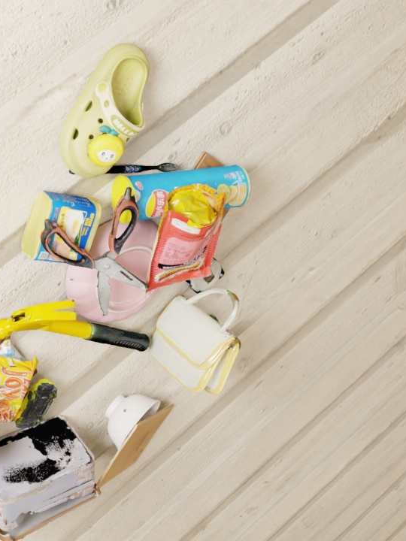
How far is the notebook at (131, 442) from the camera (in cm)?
128.0
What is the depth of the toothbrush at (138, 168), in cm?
102.4
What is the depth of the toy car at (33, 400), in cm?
114.3
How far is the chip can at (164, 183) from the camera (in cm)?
105.4
